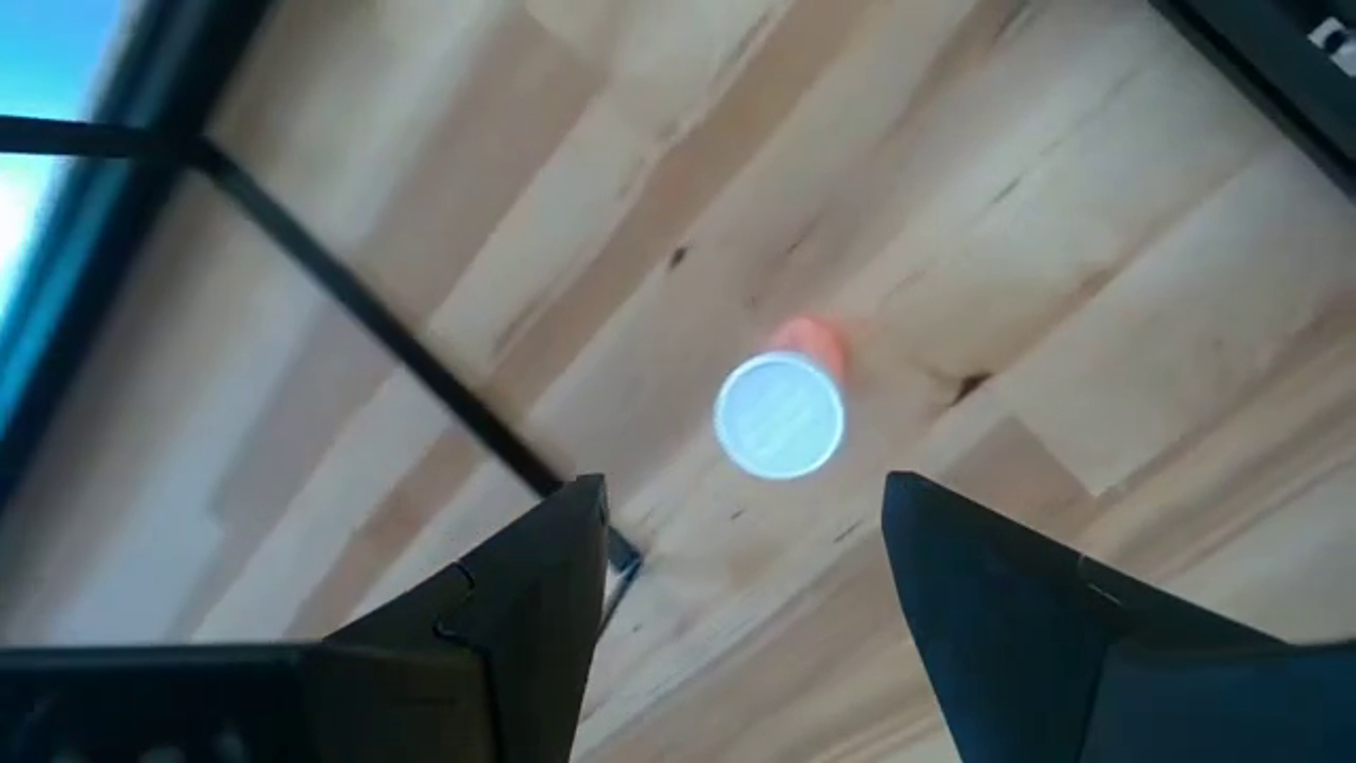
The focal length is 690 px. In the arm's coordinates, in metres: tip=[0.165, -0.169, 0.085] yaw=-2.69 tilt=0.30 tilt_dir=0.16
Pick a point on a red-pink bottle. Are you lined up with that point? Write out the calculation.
Red-pink bottle: at (782, 414)
Where the gripper would land: (794, 423)
Error right in the image ≈ -0.003 m
Error up in the image ≈ 0.001 m
Image right, in the arm's axes = (cos(yaw), sin(yaw)) = (cos(-2.69), sin(-2.69)) = (-0.900, -0.436)
Image up, in the arm's axes = (-sin(yaw), cos(yaw)) = (0.436, -0.900)
Move = error right × image right + error up × image up = -0.003 × (-0.900, -0.436) + 0.001 × (0.436, -0.900) = (0.003, 0.000) m
Goal = tip + move = (0.165, -0.169) + (0.003, 0.000) = (0.168, -0.169) m
Length of the move = √(0.003² + 0.000²) = 0.003 m
Lined up (within 0.02 m)? 0.003 < 0.02, so yes
